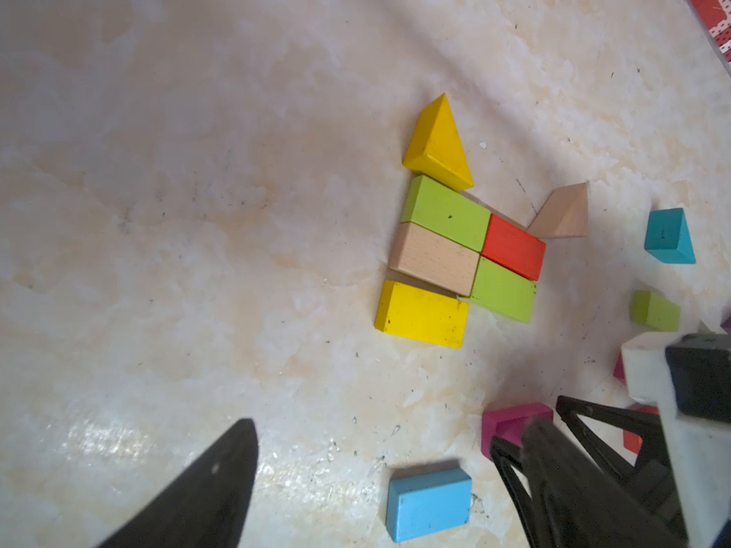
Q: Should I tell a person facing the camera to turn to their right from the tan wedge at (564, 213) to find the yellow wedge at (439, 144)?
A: yes
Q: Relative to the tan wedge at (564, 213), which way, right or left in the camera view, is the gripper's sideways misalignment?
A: left
